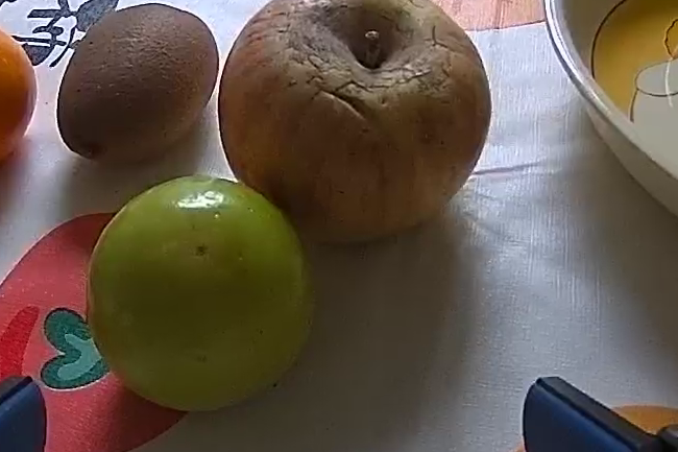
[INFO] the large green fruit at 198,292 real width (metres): 0.052
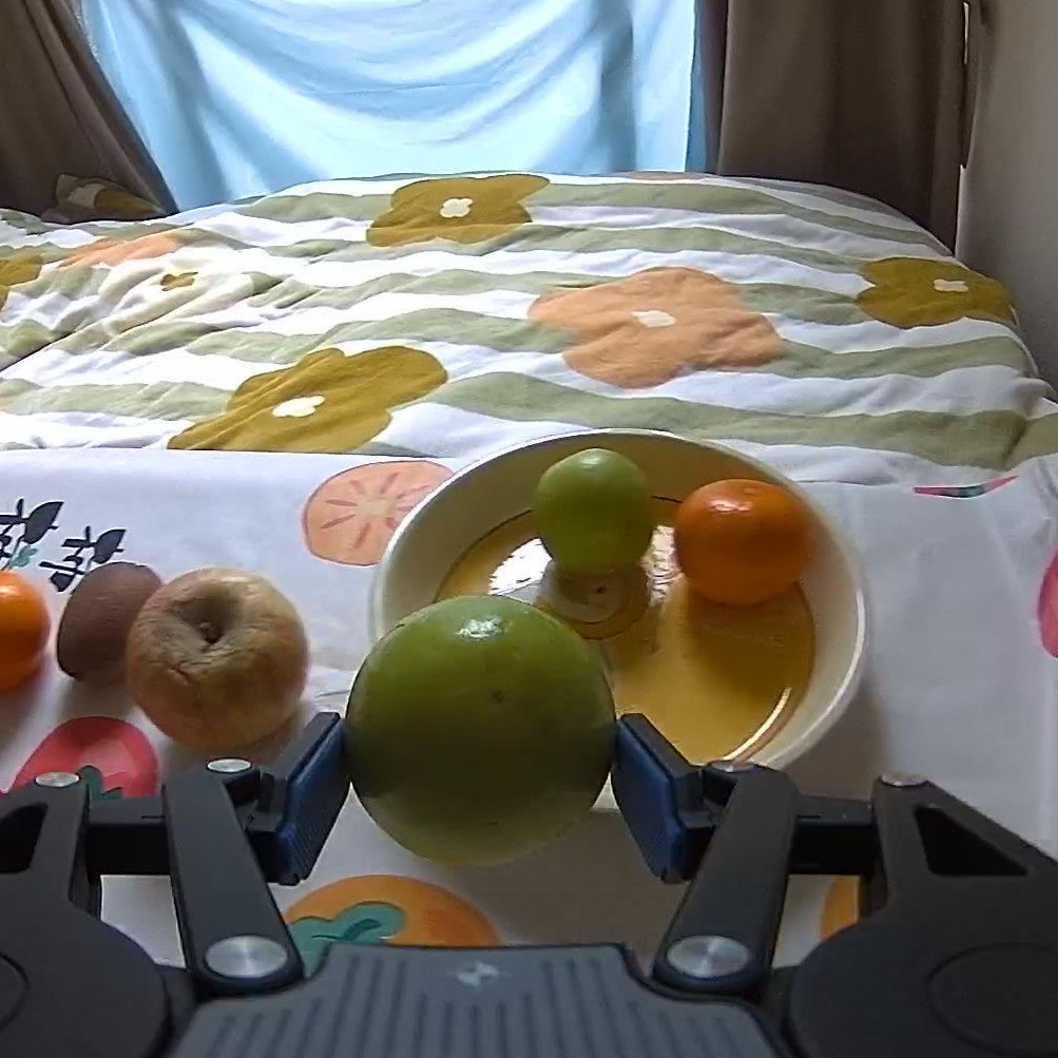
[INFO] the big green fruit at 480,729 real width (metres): 0.044
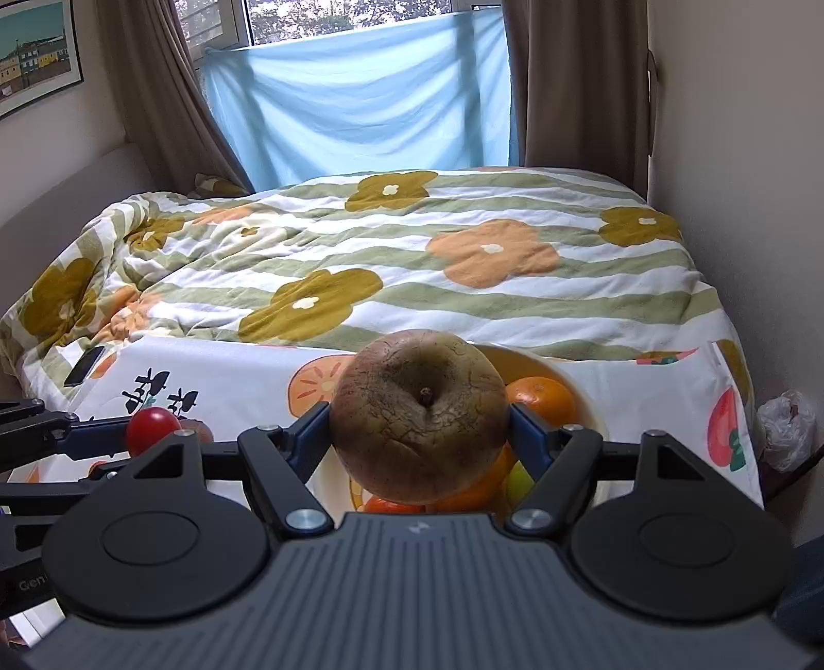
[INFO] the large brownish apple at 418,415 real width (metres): 0.057
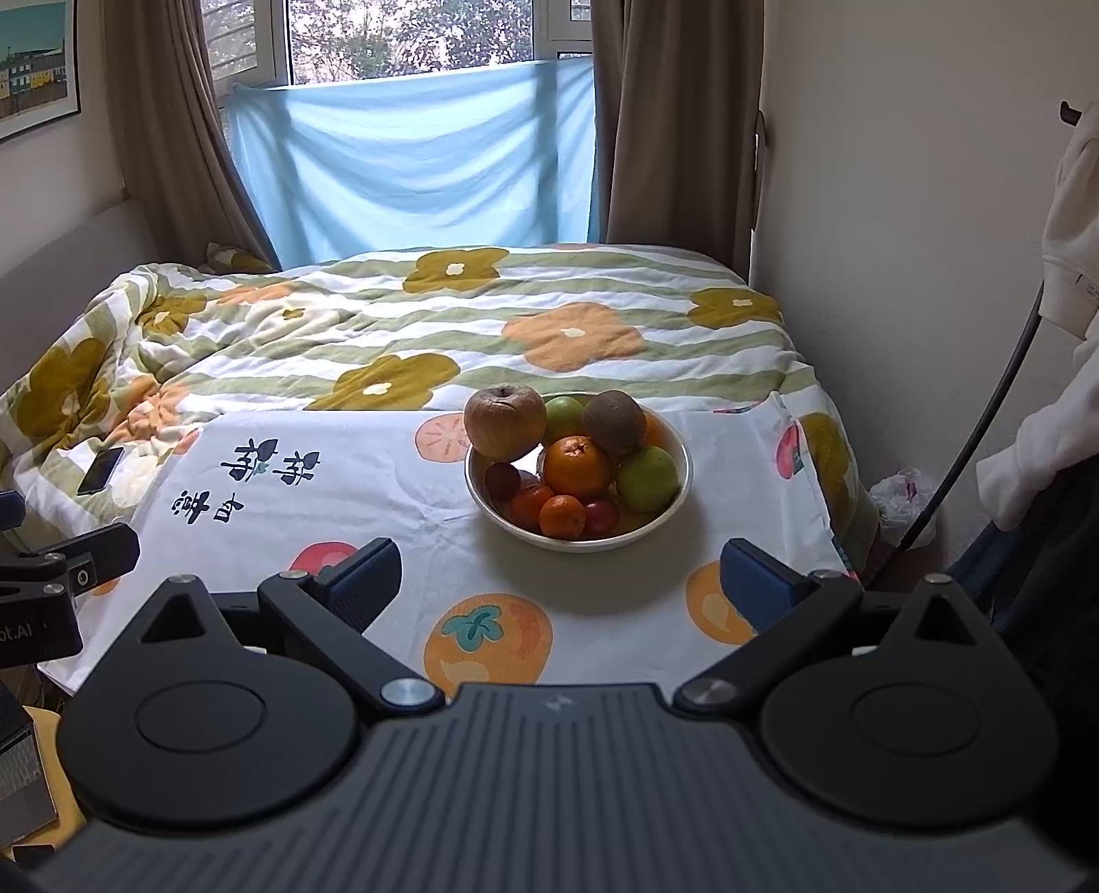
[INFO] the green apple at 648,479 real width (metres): 0.052
